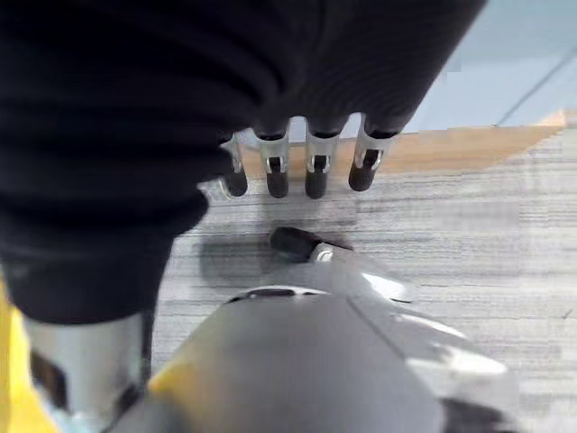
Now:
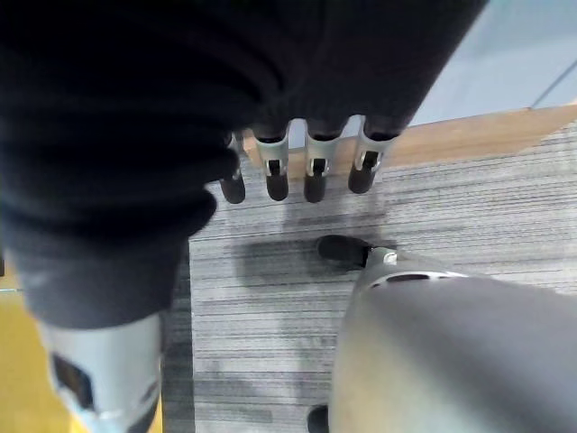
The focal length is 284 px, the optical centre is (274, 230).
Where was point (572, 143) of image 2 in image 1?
[538, 165]
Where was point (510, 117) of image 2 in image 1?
[479, 133]
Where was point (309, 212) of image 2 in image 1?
[284, 214]
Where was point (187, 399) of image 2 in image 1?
hidden
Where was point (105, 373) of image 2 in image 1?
on the gripper
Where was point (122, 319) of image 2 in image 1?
on the gripper
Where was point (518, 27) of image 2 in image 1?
[489, 39]
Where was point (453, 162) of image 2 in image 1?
[424, 175]
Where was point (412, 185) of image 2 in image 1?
[384, 194]
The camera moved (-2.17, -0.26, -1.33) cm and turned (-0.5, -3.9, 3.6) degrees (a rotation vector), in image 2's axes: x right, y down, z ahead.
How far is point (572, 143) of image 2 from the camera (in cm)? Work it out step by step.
Same point in image 1: (538, 165)
Lens distortion: small
Without the rotation = (538, 165) rotated by (0.5, 3.9, -3.6) degrees = (572, 139)
Parallax in y = 139 - 143 = -4 px, too small to triangulate
Depth ≈ 53.1 cm
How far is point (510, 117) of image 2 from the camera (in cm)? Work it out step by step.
Same point in image 1: (479, 133)
Lens distortion: small
Without the rotation = (479, 133) rotated by (0.5, 3.9, -3.6) degrees = (504, 111)
Parallax in x = 504 - 510 = -6 px, too small to triangulate
Depth ≈ 41.7 cm
